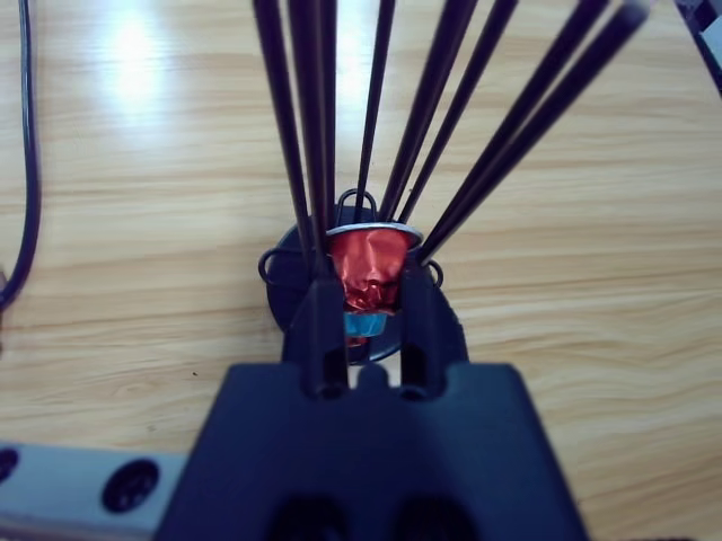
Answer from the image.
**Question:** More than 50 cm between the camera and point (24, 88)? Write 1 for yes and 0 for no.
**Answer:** 0

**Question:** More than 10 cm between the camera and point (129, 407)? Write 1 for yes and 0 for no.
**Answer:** 1

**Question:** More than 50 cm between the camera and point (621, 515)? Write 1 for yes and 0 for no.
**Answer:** 0

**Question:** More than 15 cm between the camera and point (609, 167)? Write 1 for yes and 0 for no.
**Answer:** 1

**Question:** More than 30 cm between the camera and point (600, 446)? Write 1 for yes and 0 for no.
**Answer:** 0

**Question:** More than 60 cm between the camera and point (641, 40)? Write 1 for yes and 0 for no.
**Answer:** 0

